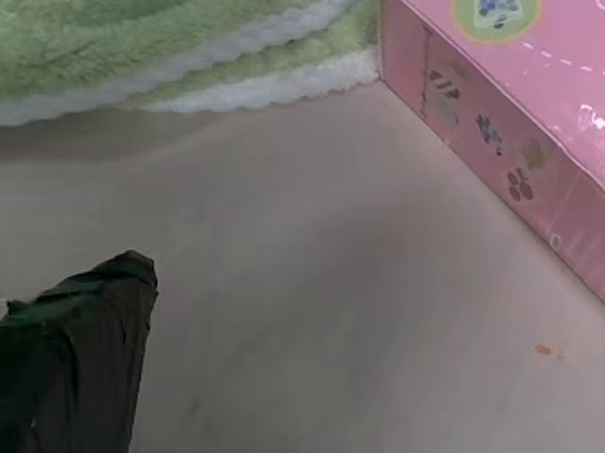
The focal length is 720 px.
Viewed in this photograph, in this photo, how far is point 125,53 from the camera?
0.188m

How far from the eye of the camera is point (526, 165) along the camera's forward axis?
7.30 inches

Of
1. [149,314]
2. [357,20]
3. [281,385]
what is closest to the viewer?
[149,314]

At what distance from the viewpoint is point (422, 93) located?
209 mm

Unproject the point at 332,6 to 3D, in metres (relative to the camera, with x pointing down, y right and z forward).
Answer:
(-0.066, 0.009, 0.216)

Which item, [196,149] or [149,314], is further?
[196,149]

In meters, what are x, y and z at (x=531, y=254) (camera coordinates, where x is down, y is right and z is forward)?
(0.008, 0.063, 0.194)

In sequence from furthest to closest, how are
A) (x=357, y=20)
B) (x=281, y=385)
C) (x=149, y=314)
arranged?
1. (x=357, y=20)
2. (x=281, y=385)
3. (x=149, y=314)

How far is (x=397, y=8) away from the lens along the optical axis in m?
0.197

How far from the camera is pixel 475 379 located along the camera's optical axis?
17.5 centimetres

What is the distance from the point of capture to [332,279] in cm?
18.5

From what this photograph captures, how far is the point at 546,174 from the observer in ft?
0.591

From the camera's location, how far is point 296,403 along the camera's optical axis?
0.167 m

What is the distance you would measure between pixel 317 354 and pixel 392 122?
7.8 centimetres

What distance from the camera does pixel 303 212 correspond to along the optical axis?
0.637 ft

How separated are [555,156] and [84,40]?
12.1cm

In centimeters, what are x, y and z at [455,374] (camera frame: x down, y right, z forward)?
(3.7, 3.8, 17.6)

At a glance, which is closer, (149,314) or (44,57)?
(149,314)

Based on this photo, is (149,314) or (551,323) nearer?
(149,314)

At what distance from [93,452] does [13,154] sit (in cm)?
12.5

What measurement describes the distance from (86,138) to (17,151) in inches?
0.68
